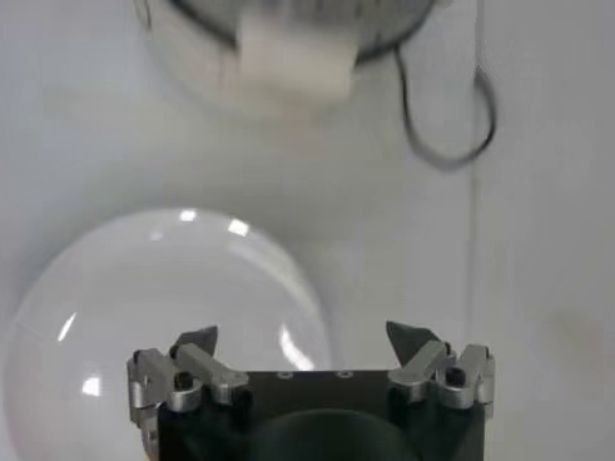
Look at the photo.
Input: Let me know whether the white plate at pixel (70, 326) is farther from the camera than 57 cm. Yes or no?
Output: no
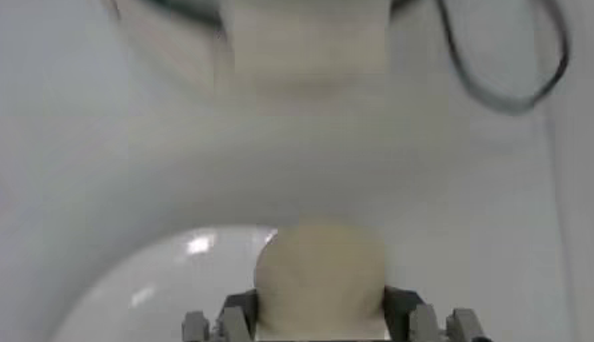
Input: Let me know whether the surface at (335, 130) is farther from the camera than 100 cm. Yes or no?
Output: no
